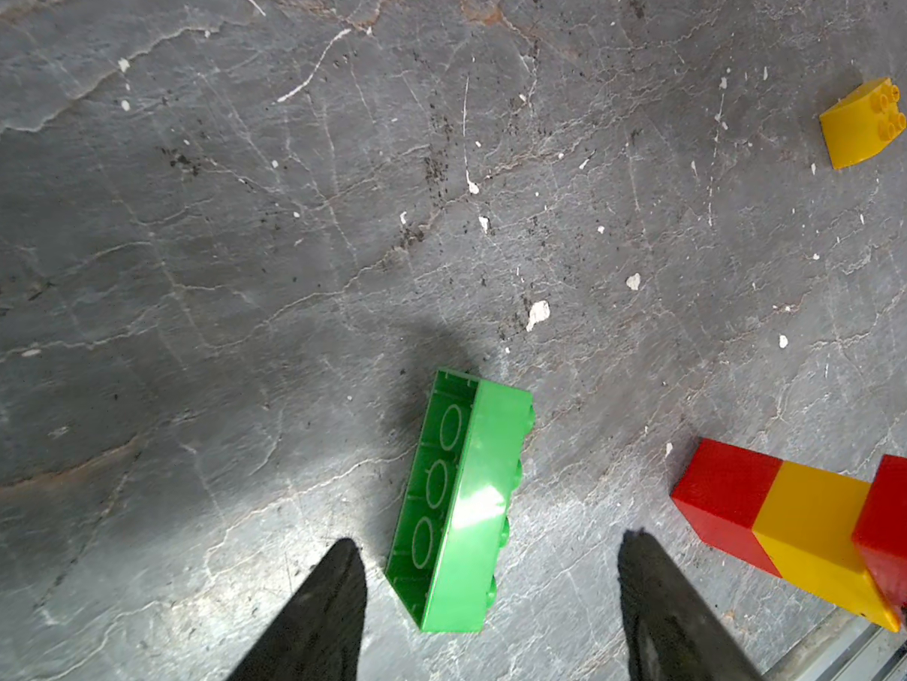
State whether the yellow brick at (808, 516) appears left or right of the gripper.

Right

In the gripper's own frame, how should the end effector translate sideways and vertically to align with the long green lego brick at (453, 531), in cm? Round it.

1cm to the left, 3cm down

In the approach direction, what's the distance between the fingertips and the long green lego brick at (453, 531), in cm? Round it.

3cm

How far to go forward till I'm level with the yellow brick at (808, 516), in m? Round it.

0.06m

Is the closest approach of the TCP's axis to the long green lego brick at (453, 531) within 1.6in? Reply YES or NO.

YES

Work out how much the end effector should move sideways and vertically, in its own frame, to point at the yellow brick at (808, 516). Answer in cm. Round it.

11cm to the right, 6cm down

